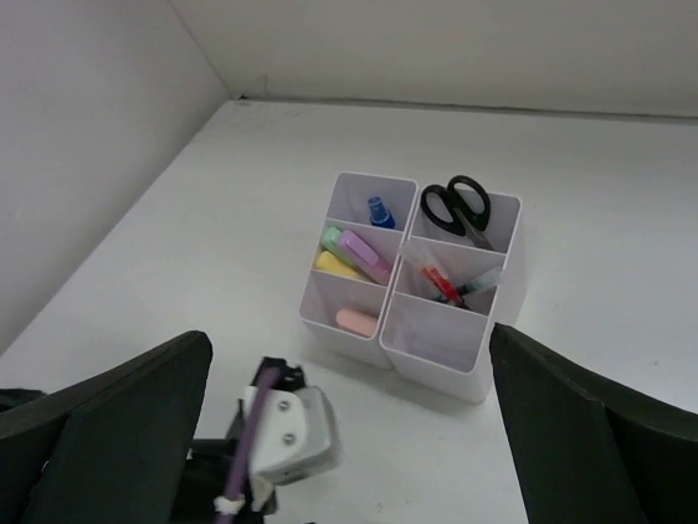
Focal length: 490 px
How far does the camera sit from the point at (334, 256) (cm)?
Somewhere near 50.5 centimeters.

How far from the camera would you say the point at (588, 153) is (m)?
The point at (588, 153) sits about 0.595 meters away.

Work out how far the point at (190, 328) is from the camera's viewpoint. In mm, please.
About 638 millimeters.

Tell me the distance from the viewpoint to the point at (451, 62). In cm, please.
Around 69.9 centimeters.

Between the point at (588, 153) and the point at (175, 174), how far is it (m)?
The distance is about 0.664 meters.

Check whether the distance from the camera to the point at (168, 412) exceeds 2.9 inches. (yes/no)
yes

